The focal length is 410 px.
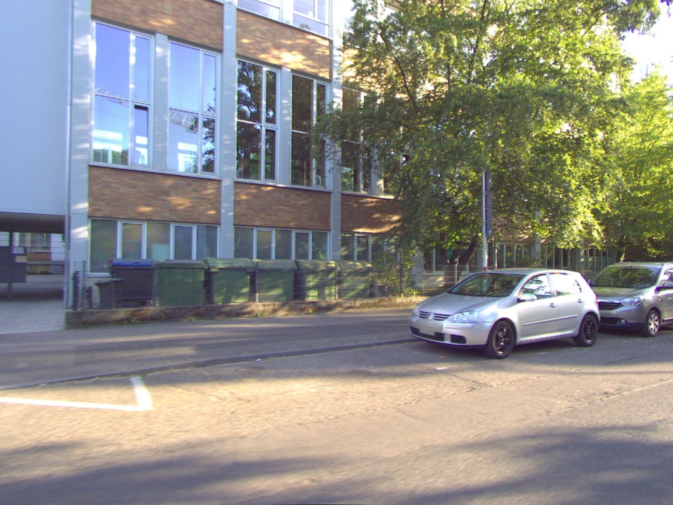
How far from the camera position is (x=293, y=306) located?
38.3 feet

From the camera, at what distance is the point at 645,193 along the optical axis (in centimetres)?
2275

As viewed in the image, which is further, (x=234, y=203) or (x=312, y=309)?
(x=234, y=203)

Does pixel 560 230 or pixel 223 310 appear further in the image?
pixel 560 230

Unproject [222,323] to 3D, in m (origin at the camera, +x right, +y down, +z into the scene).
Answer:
(-2.66, 1.58, 9.53)

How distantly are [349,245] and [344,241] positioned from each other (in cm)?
33

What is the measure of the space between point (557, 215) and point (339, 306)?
7.12m

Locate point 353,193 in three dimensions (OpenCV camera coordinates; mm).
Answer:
(729, -2416, 17806)

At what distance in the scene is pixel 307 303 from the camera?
469 inches

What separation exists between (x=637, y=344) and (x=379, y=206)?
1160cm

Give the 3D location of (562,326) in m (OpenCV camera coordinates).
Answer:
(4.26, 1.34, 7.92)

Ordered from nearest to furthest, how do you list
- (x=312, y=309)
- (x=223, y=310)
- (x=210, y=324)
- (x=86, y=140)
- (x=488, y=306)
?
(x=488, y=306) < (x=210, y=324) < (x=223, y=310) < (x=312, y=309) < (x=86, y=140)

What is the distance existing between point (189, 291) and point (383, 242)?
8532 millimetres

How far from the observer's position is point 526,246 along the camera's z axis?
2475 centimetres

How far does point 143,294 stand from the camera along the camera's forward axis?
40.3 feet

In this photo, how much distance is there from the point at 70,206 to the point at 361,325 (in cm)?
946

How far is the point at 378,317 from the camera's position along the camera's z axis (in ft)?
35.5

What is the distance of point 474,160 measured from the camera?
33.5ft

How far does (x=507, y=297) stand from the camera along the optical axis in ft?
23.6

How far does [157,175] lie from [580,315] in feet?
41.1

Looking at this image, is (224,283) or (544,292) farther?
(224,283)

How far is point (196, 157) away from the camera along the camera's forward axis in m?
14.5

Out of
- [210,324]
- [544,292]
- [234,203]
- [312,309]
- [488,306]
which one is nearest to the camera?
[488,306]
